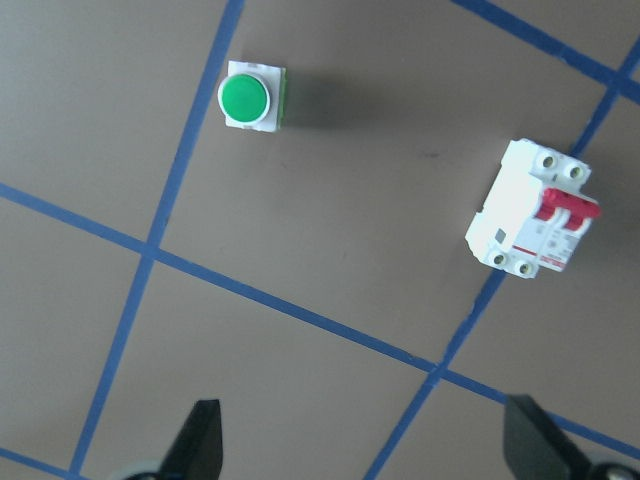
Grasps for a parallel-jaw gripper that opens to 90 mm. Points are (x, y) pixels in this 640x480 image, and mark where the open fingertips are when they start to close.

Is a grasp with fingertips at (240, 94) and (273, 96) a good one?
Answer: No

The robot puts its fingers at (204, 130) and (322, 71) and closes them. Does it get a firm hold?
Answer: Yes

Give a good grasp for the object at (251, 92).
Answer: [[214, 89], [300, 100]]

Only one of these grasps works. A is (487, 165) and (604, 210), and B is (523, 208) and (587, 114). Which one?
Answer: A

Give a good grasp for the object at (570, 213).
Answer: [[475, 196], [587, 234]]

